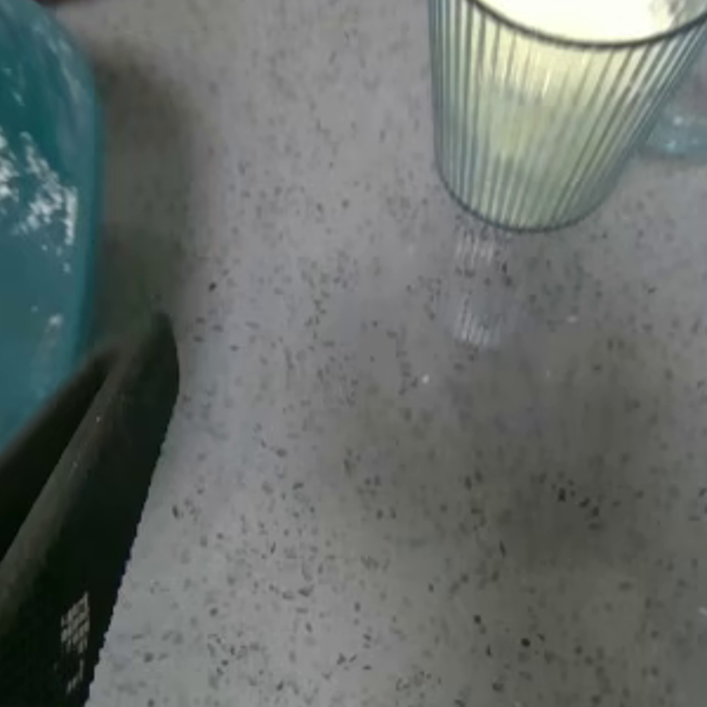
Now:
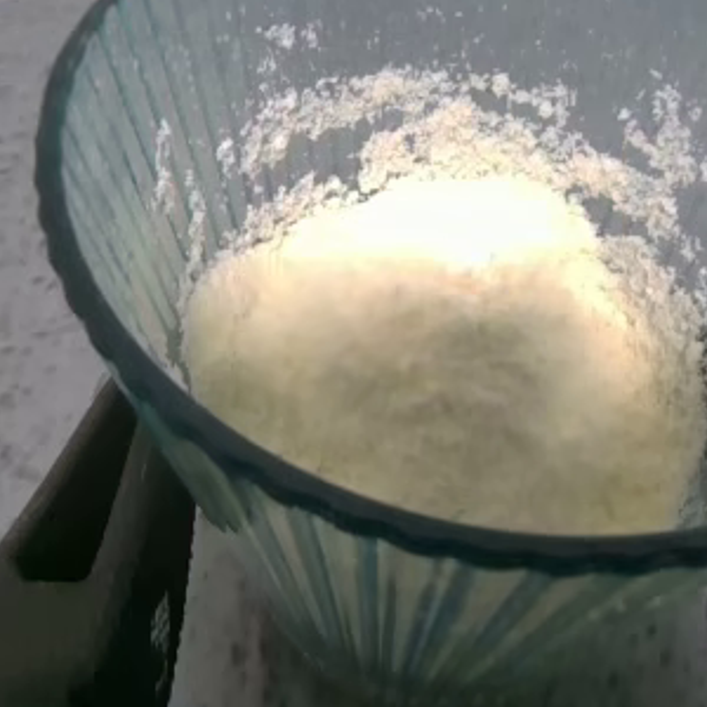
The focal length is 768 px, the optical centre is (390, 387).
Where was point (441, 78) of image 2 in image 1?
out of view
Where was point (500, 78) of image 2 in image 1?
out of view
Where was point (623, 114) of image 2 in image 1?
out of view
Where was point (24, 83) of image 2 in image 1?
out of view
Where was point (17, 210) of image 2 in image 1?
out of view
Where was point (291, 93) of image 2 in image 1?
out of view
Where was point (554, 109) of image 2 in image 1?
out of view
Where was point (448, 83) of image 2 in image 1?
out of view
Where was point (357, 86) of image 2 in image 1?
out of view
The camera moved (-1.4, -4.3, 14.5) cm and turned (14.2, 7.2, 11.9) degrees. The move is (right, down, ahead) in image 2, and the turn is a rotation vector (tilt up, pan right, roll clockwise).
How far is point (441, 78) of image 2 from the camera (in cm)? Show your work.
Match in image 1: out of view, so can't triangulate
Estimated depth: about 12.4 cm
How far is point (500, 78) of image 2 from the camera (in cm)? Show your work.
Match in image 1: out of view, so can't triangulate
Estimated depth: about 12.4 cm
